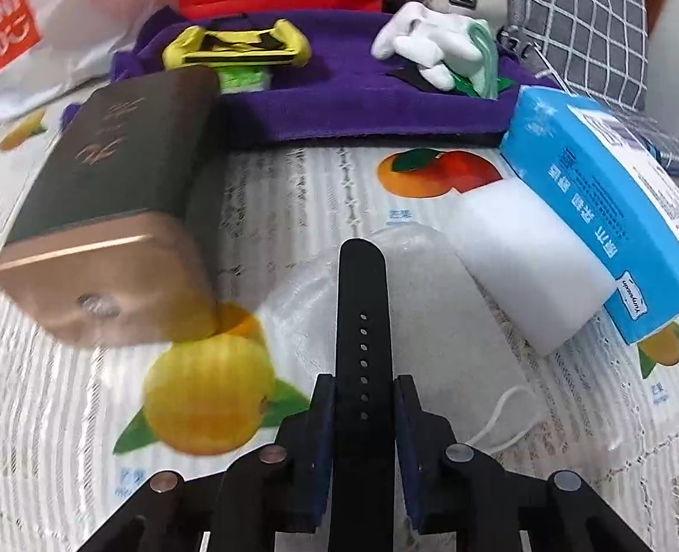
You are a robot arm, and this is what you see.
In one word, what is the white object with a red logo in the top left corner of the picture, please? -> Bag
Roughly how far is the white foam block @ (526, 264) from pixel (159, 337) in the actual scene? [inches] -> Approx. 6.0 in
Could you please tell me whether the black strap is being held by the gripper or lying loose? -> The black strap is being held between the gripper's jaws.
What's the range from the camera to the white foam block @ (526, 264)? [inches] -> Approx. 5.3 in
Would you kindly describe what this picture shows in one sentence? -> A black gripper holds a black strap with holes over a fruit-patterned tablecloth, surrounded by a dark and copper-coloured box, a blue box, a white block, a purple cloth and other small items.
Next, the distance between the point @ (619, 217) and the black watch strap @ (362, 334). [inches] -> Approx. 5.5 in
